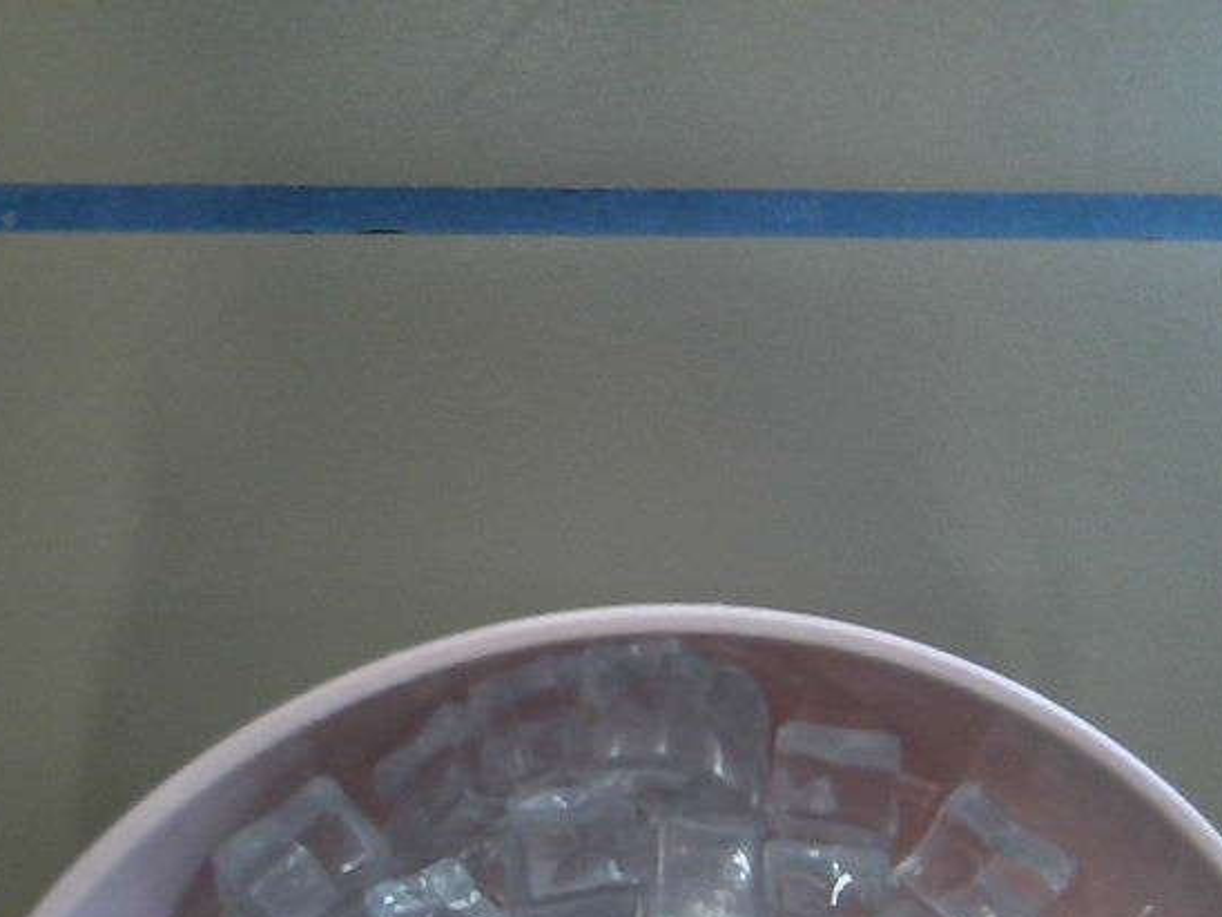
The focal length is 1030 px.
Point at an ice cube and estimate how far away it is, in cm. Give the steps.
Pixel: (835, 775)
Opposite edges: (773, 778), (895, 788)
Apparent size = sqrt((895 - 773)^2 + (788 - 778)^2) = 122 px
Physical size ≈ 2.2 cm
Depth = focal length * physical size / apparent size = 1030 * 2.2 / 122 = 18.6 cm
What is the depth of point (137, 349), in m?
0.221
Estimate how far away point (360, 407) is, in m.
0.224
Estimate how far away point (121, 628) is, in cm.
22.3
